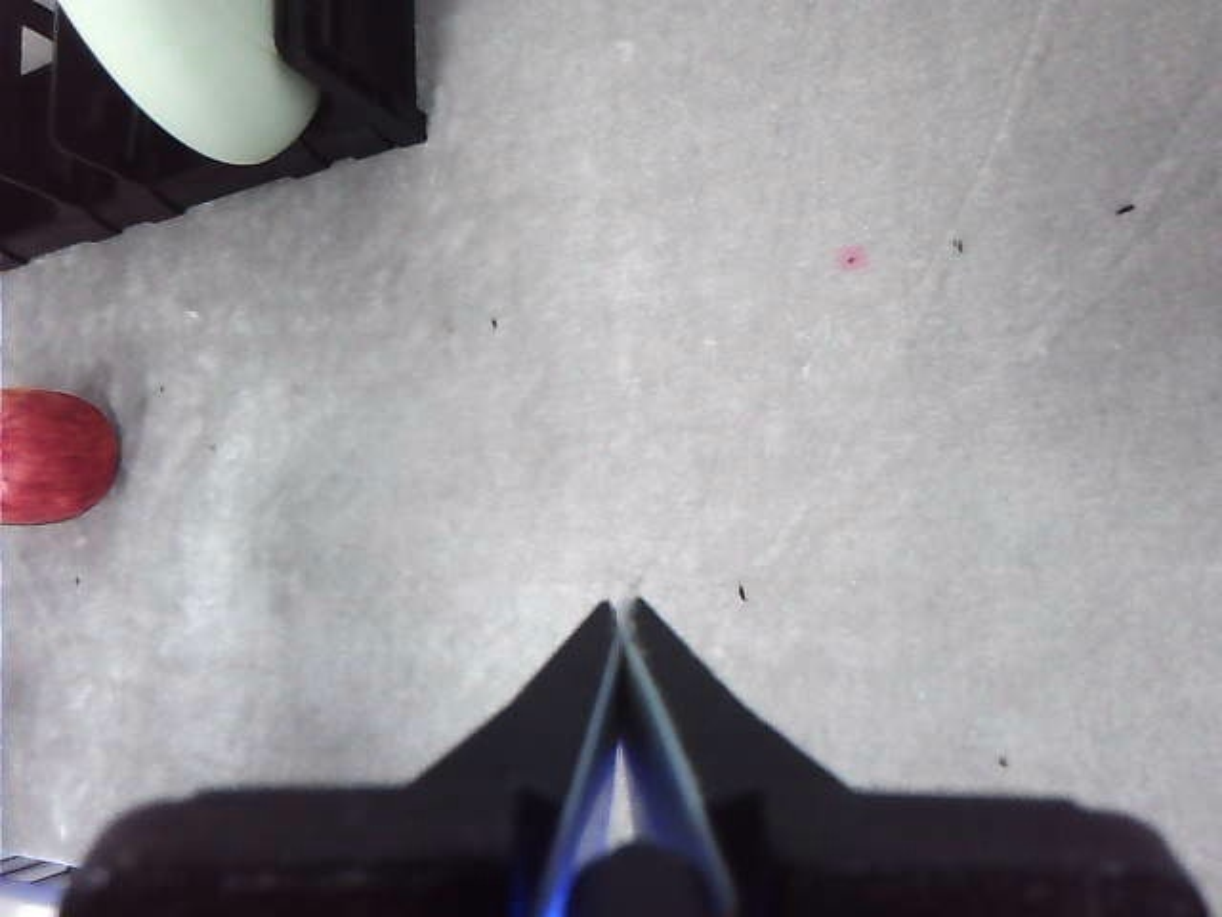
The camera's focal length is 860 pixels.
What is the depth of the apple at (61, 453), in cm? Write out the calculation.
True size ≈ 6.9 cm
Endpoints: (61, 392), (61, 522)
Size in pixels = 522 - 392 = 130 px
Depth = focal length × true size / size in pixels = 860 × 6.9 / 130 = 45.6 cm
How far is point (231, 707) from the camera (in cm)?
43.2
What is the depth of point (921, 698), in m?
0.302
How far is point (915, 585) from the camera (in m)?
0.306
